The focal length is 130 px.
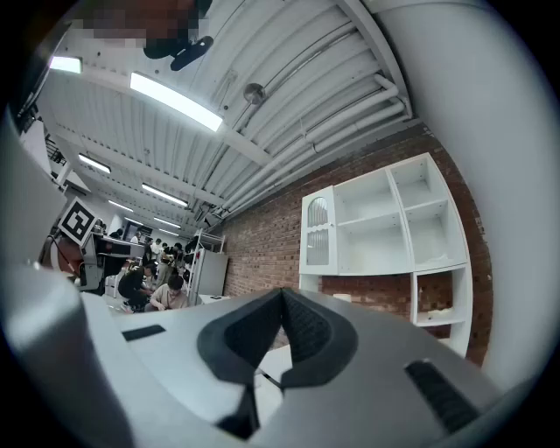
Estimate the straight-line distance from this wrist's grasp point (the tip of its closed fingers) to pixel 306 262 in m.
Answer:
0.87

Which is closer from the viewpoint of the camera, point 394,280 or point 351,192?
point 394,280

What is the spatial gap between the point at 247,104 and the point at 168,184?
2.76m

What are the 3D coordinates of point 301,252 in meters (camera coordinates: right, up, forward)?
(0.150, -0.225, 0.992)

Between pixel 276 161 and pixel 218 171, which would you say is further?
pixel 218 171

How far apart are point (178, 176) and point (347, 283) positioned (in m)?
3.83

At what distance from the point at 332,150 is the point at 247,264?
2109 mm

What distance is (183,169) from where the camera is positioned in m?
2.37

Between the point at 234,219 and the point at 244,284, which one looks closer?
the point at 244,284

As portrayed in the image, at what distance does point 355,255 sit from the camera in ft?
3.03

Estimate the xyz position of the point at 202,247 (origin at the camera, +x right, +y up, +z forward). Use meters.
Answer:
(-1.901, -0.576, 2.865)

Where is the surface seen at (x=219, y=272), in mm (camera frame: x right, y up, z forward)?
(-1303, -1027, 2502)

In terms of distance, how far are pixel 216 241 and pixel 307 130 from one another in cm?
332.2

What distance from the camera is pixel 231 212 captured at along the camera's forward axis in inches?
121.44

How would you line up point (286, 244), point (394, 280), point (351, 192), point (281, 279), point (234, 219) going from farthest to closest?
1. point (234, 219)
2. point (286, 244)
3. point (281, 279)
4. point (351, 192)
5. point (394, 280)

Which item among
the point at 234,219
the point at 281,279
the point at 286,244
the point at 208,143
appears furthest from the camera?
the point at 234,219

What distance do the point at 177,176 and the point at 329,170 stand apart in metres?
3.34

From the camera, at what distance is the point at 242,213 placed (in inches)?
120.53

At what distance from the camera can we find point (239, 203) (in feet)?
8.80

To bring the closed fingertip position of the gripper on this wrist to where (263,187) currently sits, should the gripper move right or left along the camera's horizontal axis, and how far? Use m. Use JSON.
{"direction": "left", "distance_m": 0.299}

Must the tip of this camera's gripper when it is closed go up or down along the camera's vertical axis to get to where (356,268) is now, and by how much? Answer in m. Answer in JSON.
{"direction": "down", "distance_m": 0.284}

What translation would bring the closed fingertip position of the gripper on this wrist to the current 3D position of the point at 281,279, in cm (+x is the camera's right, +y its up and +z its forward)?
(0.0, -61.4, 138.3)

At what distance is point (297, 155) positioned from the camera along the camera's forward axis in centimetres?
157.6

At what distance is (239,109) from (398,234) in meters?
2.08

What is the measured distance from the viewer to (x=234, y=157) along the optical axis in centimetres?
206.3

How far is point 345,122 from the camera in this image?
108.2 cm

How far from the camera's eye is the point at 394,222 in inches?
28.00
